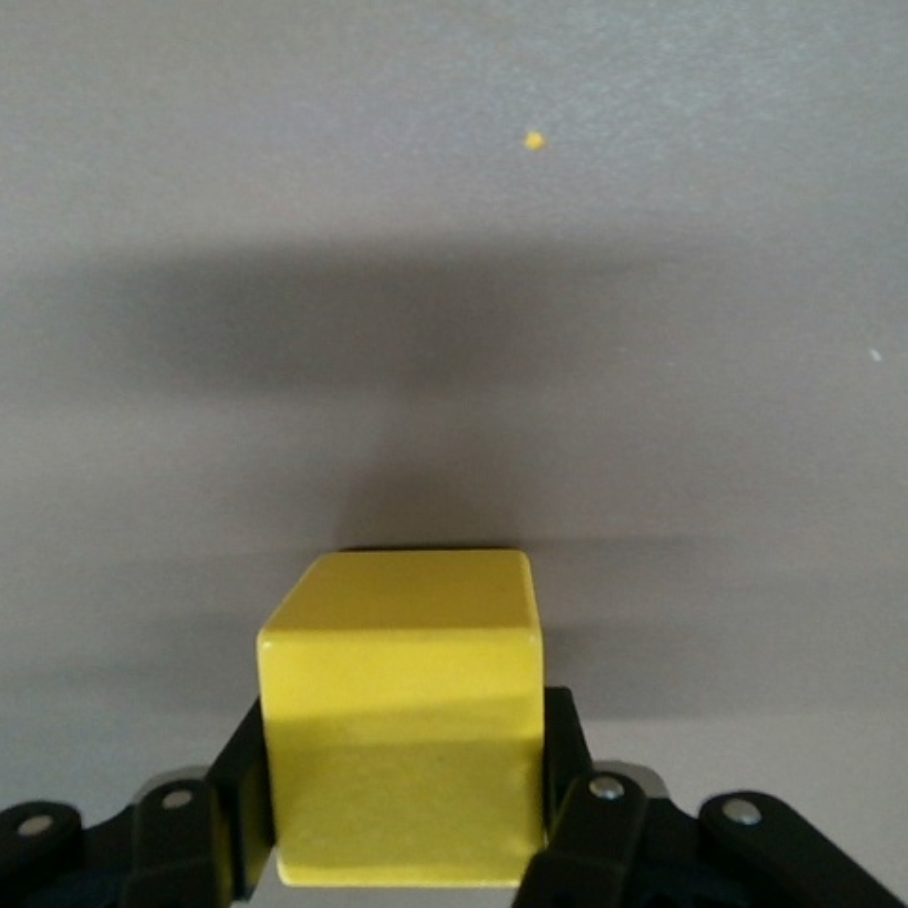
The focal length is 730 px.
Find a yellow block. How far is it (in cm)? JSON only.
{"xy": [401, 657], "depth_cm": 12.8}
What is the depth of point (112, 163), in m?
0.150
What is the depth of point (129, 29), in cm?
14.2
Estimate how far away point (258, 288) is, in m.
0.157
